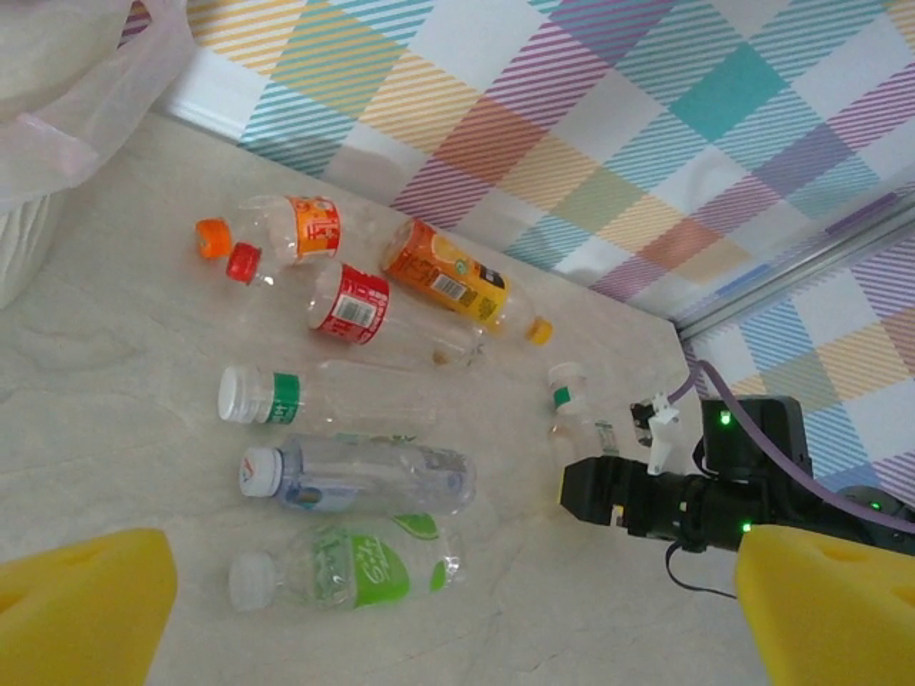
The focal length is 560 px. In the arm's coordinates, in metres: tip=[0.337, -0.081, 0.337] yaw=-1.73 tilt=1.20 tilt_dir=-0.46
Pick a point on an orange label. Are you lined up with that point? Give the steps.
Orange label: at (316, 213)
Going straight down, the gripper lands: below the picture
Offset right in the picture ≈ 0.043 m
Offset up in the picture ≈ 0.352 m
Picture right, in the arm's axes = (cos(yaw), sin(yaw)) = (cos(-1.73), sin(-1.73)) = (-0.159, -0.987)
Picture up, in the arm's axes = (-sin(yaw), cos(yaw)) = (0.987, -0.159)
Move = offset right * picture right + offset up * picture up = 0.043 * (-0.159, -0.987) + 0.352 * (0.987, -0.159) = (0.341, -0.098) m
Goal = tip + move = (0.337, -0.081) + (0.341, -0.098) = (0.678, -0.179) m
Distance to move = sqrt(0.341^2 + (-0.098)^2) = 0.355 m
Lined up (within 0.02 m)? 0.355 >= 0.02, so no
